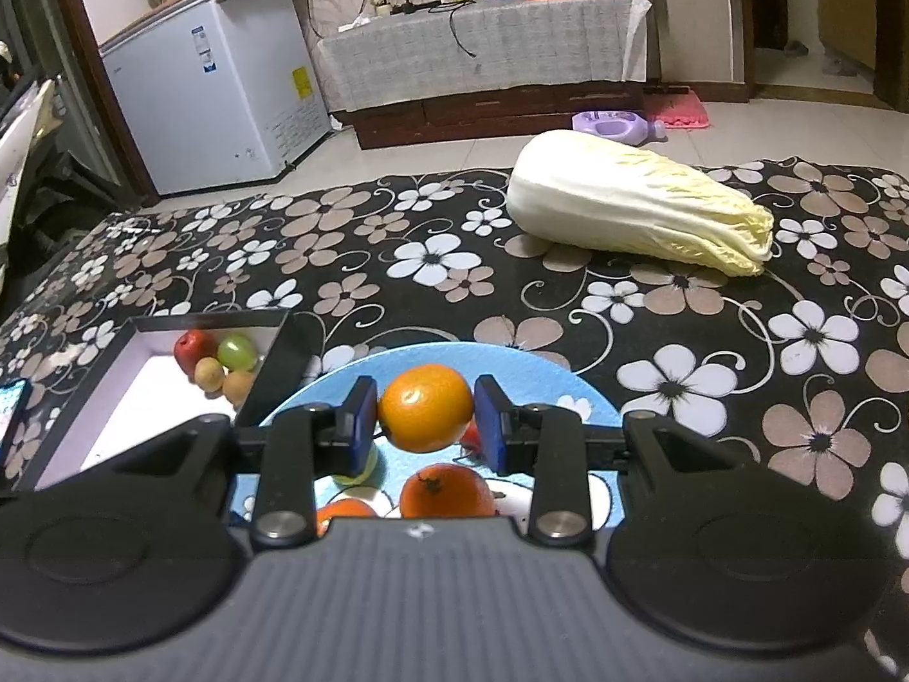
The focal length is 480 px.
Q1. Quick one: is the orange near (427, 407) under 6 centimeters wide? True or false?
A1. True.

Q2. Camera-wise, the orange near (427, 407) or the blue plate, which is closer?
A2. The orange.

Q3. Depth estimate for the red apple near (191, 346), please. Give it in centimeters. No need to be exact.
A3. Around 32 centimeters.

